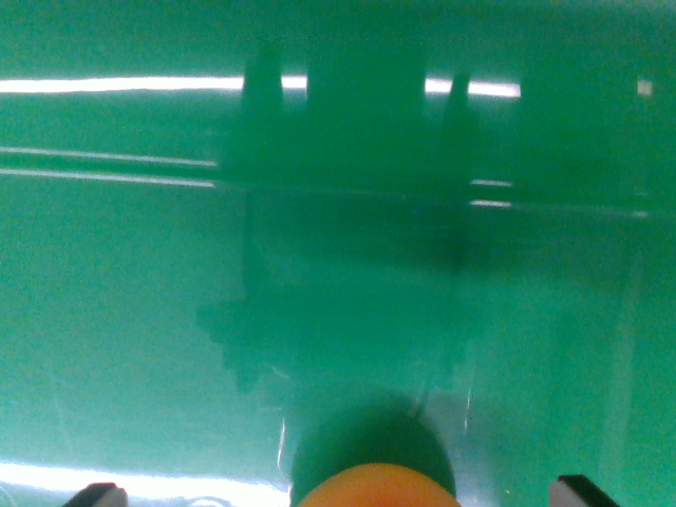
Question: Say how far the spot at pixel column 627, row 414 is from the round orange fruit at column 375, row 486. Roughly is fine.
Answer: Somewhere around 9 centimeters.

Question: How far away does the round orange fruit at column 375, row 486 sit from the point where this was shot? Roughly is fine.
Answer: Its depth is about 18 centimeters.

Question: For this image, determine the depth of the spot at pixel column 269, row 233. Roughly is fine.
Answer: 21 centimeters or so.

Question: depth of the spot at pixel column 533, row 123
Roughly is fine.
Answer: Roughly 21 centimeters from the viewpoint.

